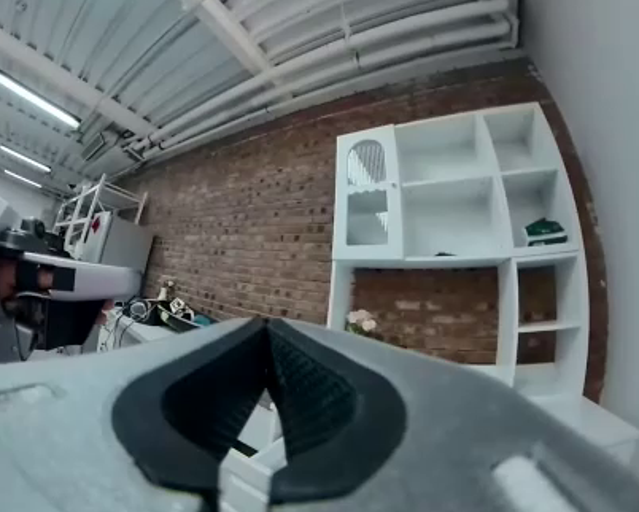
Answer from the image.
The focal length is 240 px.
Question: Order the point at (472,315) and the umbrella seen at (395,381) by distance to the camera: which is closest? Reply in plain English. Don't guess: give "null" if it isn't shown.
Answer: null

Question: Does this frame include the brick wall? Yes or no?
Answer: Yes

